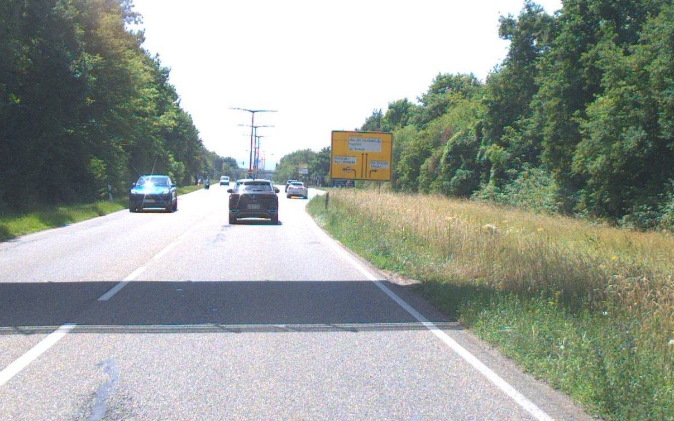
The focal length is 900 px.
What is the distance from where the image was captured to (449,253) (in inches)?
706

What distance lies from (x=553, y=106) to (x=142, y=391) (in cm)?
4701

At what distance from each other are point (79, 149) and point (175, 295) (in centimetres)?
3927

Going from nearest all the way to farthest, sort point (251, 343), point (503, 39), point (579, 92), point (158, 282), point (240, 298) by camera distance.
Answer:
1. point (251, 343)
2. point (240, 298)
3. point (158, 282)
4. point (579, 92)
5. point (503, 39)

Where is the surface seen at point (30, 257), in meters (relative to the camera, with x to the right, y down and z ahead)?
(-5.88, 0.86, 17.02)

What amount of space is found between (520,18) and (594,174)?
1158 inches

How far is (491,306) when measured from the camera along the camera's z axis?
1022 cm

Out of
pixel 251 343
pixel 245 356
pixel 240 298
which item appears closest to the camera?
pixel 245 356

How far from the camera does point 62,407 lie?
6025 millimetres

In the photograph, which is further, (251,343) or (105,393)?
(251,343)

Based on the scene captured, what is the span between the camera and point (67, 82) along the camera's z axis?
39.3m

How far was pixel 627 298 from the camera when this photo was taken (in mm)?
9872

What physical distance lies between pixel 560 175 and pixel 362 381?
46215 millimetres

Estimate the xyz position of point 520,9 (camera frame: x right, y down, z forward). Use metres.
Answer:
(14.15, -14.83, 70.25)

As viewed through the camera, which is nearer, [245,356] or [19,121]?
[245,356]

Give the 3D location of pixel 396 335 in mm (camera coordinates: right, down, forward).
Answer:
(583, 1186, 9056)

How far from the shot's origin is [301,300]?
11560 millimetres

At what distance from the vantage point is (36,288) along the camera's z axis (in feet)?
39.9

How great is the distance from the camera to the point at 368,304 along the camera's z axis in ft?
37.2

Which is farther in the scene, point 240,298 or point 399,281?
point 399,281

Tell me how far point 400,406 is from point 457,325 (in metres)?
3.63

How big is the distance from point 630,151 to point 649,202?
226 cm

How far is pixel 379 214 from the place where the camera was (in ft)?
96.1
